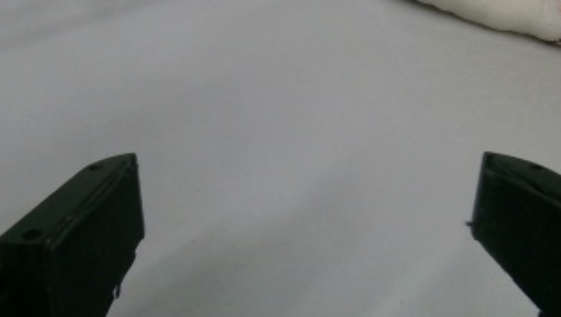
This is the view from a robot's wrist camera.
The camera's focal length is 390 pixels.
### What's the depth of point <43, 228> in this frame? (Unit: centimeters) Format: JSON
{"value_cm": 6.0}

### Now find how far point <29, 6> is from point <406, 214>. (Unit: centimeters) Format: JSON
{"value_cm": 20.3}

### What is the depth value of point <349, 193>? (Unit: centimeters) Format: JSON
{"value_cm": 15.3}

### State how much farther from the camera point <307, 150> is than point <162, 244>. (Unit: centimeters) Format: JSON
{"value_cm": 3.2}

